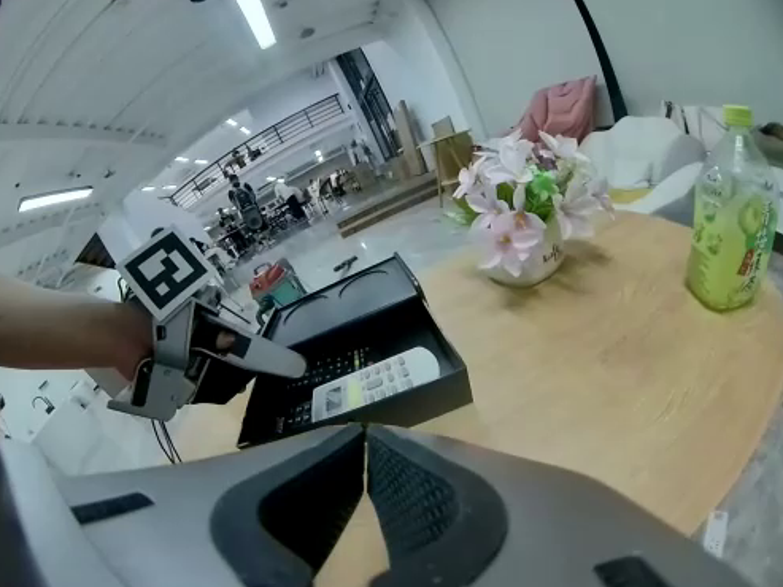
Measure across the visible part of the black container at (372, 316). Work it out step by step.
Physical span: about 25.5 cm
Edge pixels: (246, 413), (436, 327)
Apparent span = sqrt((436 - 246)^2 + (413 - 327)^2) = 209 px
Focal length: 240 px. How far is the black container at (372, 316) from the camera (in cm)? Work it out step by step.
Depth = focal length * physical span / apparent span = 240 * 25.5 / 209 = 29.3 cm
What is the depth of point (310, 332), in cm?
31.4
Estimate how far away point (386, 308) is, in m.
0.286
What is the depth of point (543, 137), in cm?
21.6
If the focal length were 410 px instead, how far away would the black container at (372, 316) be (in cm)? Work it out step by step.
Depth = focal length * physical span / apparent span = 410 * 25.5 / 209 = 50.0 cm
